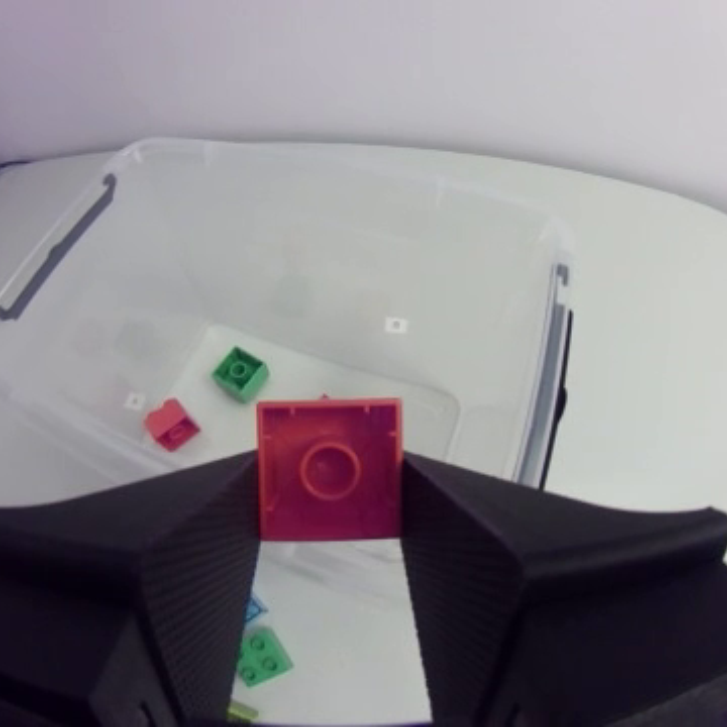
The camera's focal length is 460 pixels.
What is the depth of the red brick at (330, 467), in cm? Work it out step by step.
Actual span: about 3.2 cm
Opposite edges: (330, 400), (330, 540)
Span in the image = 540 - 400 = 140 px
Depth = focal length * actual span / span in the image = 460 * 3.2 / 140 = 10.5 cm
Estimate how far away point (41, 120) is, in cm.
57.2
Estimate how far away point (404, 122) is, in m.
0.512
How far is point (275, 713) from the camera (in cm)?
22.9
